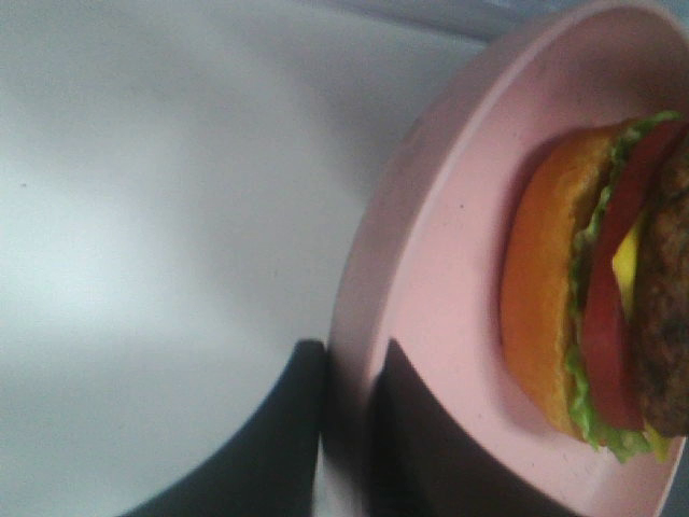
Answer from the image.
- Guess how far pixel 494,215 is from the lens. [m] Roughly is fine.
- about 0.16 meters
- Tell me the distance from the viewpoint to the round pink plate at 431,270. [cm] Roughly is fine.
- about 14 centimeters
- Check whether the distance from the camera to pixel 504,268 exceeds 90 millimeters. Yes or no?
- yes
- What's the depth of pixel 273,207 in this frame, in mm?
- about 228 millimeters
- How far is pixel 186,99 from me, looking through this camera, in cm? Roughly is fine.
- about 20 centimeters
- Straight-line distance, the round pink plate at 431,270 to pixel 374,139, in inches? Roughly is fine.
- about 5 inches
